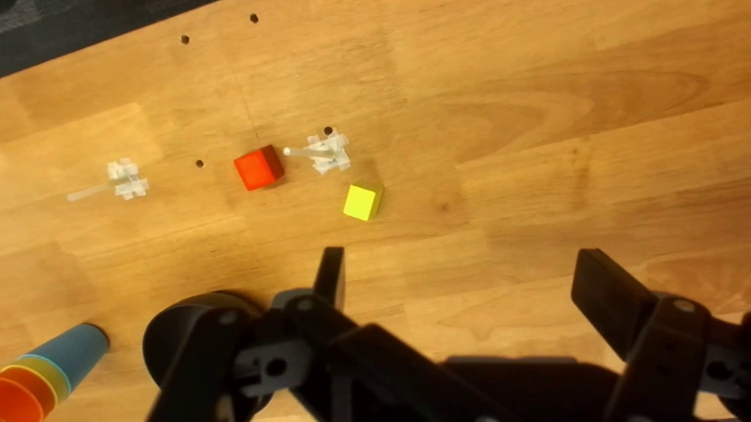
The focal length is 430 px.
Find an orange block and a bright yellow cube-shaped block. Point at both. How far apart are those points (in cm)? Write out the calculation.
Orange block: pixel (259, 167), depth ≈ 45.9 cm
Bright yellow cube-shaped block: pixel (364, 197), depth ≈ 45.3 cm
Gap across the image ≈ 11.6 cm
Depth gap = 45.9 − 45.3 = 0.6 cm
Straight-line distance = √(gap across the image² + depth gap²) = √(11.6² + 0.6²) = 11.6 cm
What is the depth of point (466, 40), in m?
0.410
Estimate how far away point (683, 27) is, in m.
0.378
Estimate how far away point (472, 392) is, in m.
0.075
